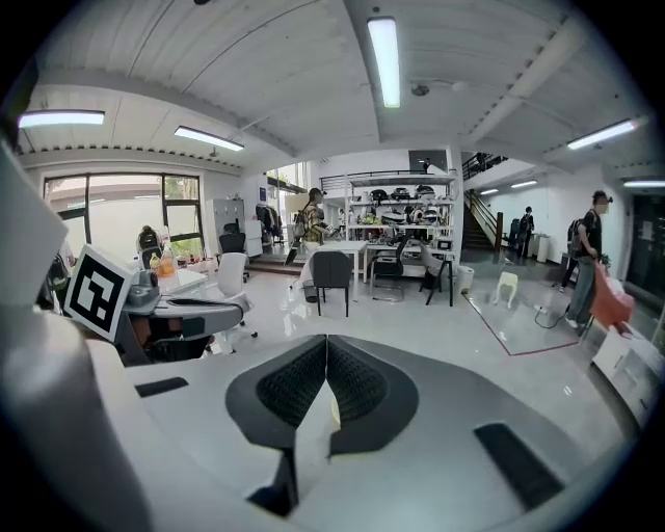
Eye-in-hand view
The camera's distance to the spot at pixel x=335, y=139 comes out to 2.87 m.
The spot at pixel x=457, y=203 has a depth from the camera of 2.33 m.
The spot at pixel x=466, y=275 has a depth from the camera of 1.98 m.
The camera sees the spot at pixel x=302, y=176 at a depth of 5.37 m.
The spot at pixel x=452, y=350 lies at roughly 1.09 m from the camera.
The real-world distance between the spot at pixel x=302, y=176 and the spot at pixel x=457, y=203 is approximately 4.99 m.
